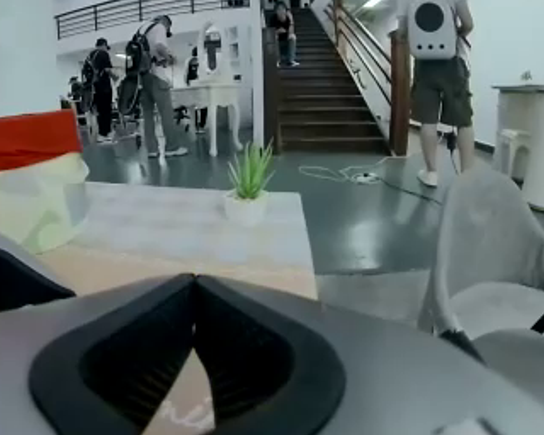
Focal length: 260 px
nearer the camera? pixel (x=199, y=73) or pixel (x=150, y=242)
Pixel (x=150, y=242)
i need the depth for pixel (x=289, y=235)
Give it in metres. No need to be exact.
0.4 m
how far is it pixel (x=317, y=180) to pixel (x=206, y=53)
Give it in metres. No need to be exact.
2.2 m
